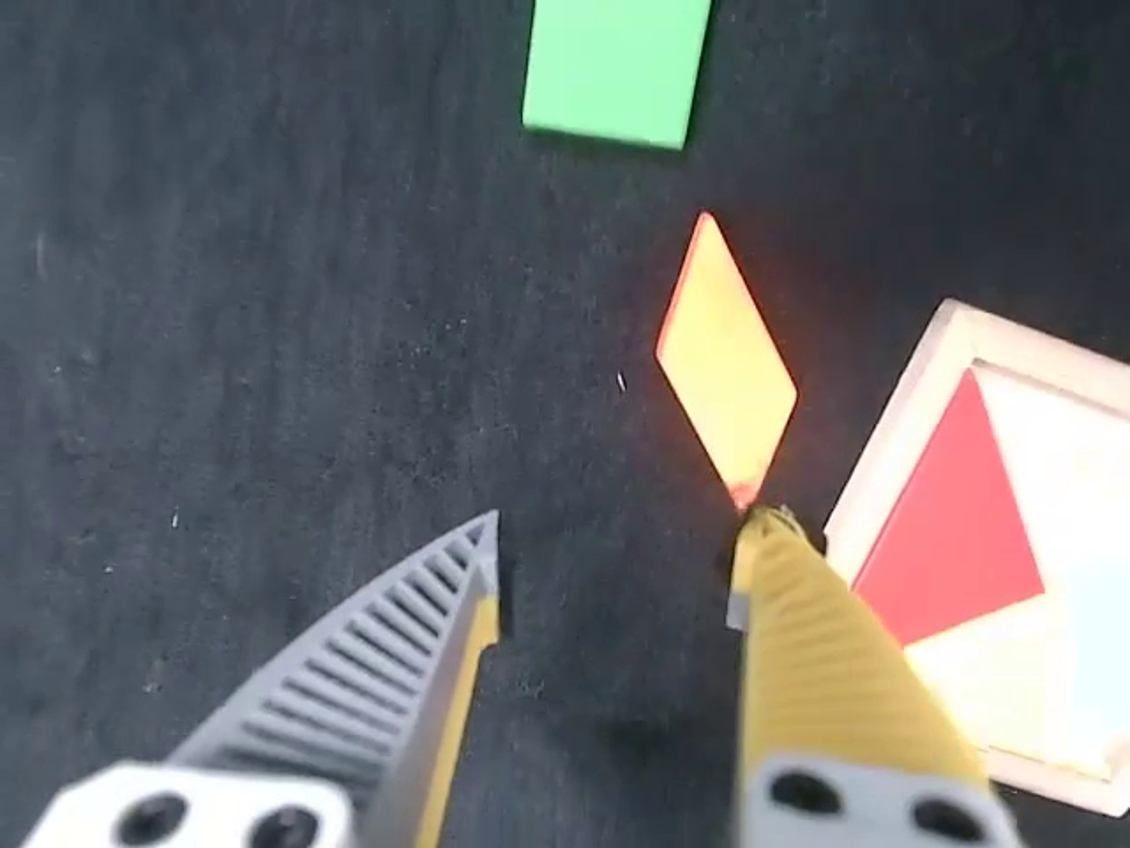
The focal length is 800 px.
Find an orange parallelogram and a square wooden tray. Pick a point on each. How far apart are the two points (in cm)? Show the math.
Orange parallelogram: pixel (724, 363), depth ≈ 18.7 cm
Square wooden tray: pixel (892, 426), depth ≈ 19.6 cm
Difference across the image ≈ 4.5 cm
Depth difference = 19.6 - 18.7 = 0.9 cm
Distance = sqrt(difference across the image^2 + depth difference^2) = sqrt(4.5^2 + 0.9^2) = 4.6 cm
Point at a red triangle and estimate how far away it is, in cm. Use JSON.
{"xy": [954, 513], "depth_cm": 20.3}
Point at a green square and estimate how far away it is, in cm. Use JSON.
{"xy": [618, 68], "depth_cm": 16.2}
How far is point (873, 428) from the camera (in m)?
0.198
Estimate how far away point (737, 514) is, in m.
0.206
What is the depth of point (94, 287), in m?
0.186
